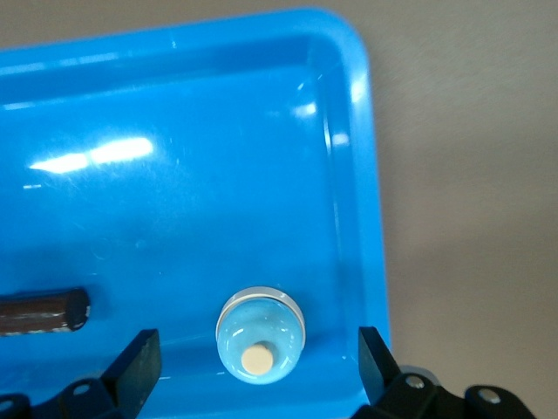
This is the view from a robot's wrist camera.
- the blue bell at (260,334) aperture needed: 6.1 centimeters
